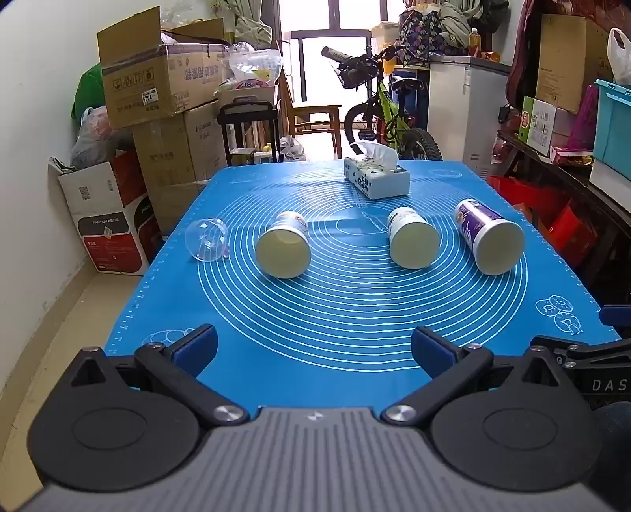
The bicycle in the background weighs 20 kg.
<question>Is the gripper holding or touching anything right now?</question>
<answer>No, nothing is between its open fingers.</answer>
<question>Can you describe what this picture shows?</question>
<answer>A black two-fingered gripper faces a table covered with a blue mat, with several cups lying on it and a tissue box, while cardboard boxes and a bicycle fill the room behind.</answer>
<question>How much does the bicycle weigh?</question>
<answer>20 kg</answer>
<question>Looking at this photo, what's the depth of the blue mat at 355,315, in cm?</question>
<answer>The distance between the lens and the blue mat at 355,315 is 31.7 centimetres.</answer>
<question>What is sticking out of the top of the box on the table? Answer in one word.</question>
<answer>Tissue</answer>
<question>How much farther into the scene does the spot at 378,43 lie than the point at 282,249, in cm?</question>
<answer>Subtracting the depth of the point at 282,249 from that of the spot at 378,43 gives 186.1 centimetres.</answer>
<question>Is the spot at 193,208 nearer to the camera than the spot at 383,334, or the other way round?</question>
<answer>Between the spot at 383,334 and the spot at 193,208, the one more in the foreground is the spot at 383,334.</answer>
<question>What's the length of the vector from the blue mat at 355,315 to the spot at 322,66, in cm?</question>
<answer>Measured point to point, the blue mat at 355,315 and the spot at 322,66 are 305.9 centimetres apart.</answer>
